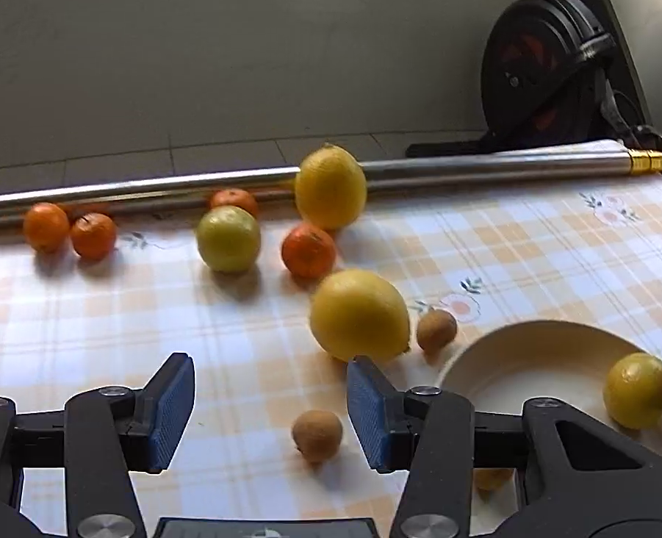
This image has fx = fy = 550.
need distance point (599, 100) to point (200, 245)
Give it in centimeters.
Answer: ~110.6 cm
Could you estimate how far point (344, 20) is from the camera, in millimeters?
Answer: ~1379 mm
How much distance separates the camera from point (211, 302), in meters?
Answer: ~0.368 m
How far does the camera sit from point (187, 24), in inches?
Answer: ~49.4 in
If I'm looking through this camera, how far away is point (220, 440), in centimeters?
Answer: ~28.8 cm
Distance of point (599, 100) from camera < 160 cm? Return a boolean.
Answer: true
